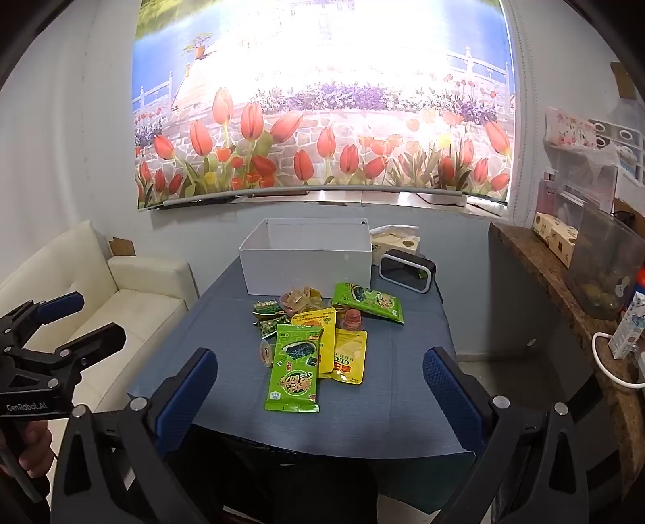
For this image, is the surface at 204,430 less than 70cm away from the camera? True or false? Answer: True.
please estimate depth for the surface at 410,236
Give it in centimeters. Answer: Looking through the camera, the surface at 410,236 is about 63.1cm away.
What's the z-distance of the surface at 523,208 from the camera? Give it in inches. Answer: The surface at 523,208 is at a depth of 25.0in.
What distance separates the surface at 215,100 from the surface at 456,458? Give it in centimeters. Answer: A straight line from the surface at 215,100 to the surface at 456,458 would be 106.2cm long.
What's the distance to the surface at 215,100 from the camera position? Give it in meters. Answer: The camera is separated from the surface at 215,100 by 0.610m.
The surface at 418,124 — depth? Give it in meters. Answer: The surface at 418,124 has a depth from the camera of 0.606m.
